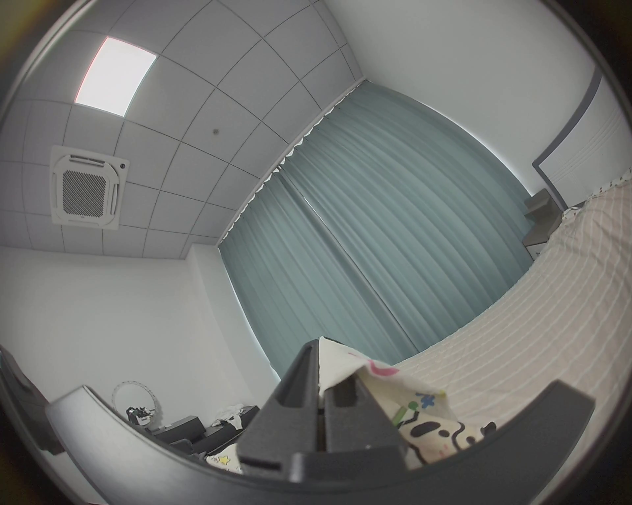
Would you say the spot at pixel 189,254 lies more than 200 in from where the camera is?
Nope.
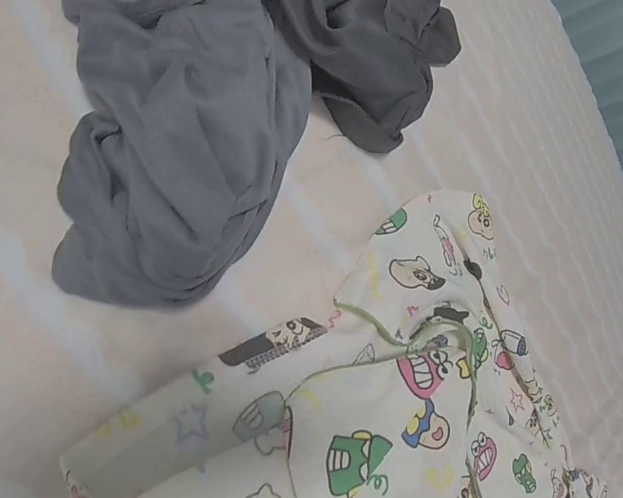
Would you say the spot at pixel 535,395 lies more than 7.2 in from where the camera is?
Yep.
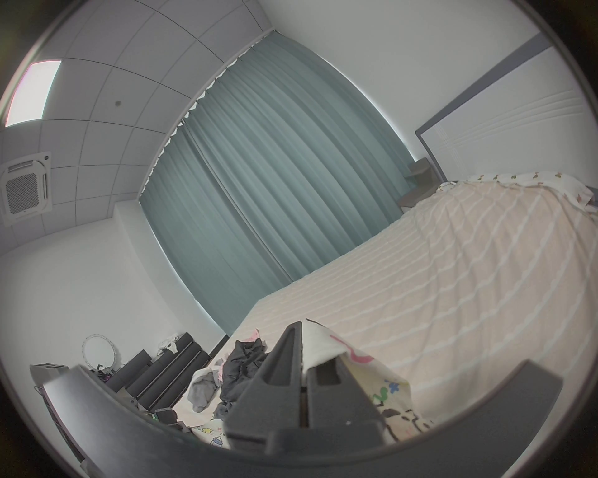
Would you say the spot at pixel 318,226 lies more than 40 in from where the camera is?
Yep.
